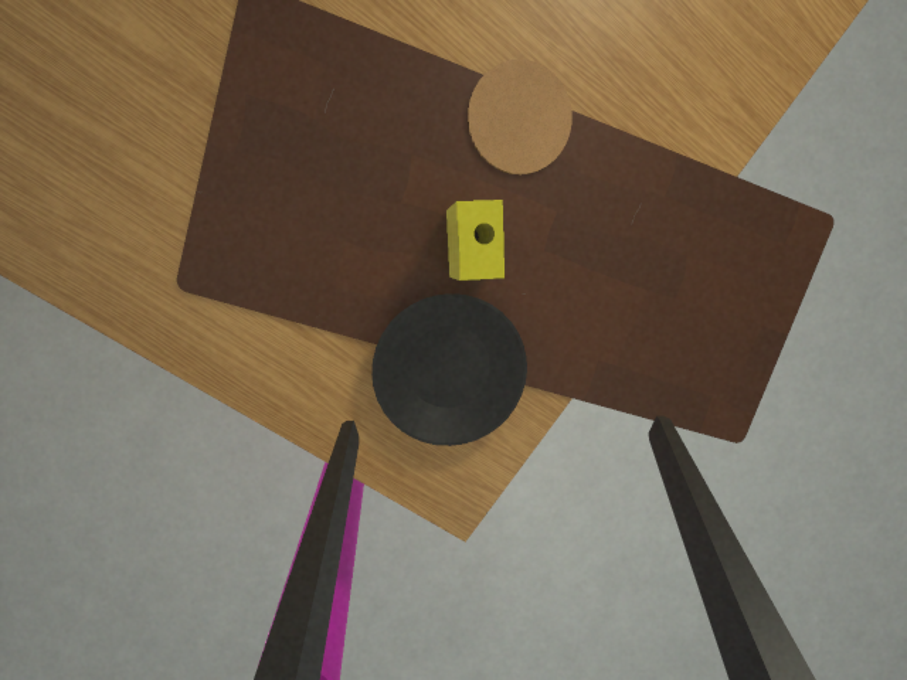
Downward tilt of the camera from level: 77 degrees
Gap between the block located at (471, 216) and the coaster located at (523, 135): 3.7 centimeters
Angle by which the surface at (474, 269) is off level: 0 degrees
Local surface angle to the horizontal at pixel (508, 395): 34 degrees
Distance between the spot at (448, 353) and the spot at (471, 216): 13.9 centimeters
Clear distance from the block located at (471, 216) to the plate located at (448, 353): 1.4 centimeters
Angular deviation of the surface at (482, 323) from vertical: 58 degrees
